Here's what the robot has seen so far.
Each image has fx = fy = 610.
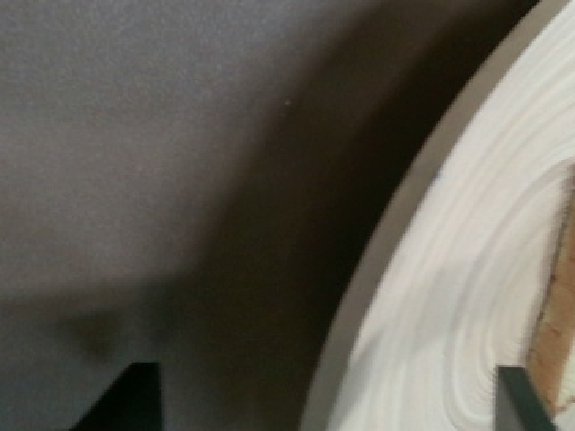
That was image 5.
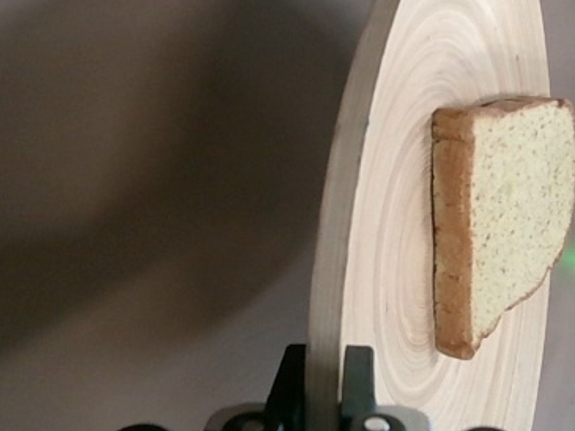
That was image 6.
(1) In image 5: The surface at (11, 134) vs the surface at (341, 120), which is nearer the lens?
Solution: the surface at (11, 134)
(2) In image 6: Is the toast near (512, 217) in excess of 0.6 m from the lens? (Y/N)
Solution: N
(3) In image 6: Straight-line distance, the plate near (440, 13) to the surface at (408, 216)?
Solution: 0.081 m
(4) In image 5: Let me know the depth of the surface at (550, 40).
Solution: 0.160 m
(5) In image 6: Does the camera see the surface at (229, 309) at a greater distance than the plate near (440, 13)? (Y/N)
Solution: Y
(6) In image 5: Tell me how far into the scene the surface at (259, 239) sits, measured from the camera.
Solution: 0.165 m
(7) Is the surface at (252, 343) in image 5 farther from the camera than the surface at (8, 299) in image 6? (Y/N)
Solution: N
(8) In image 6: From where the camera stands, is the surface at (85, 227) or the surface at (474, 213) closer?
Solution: the surface at (85, 227)
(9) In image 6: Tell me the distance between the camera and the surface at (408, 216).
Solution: 0.244 m
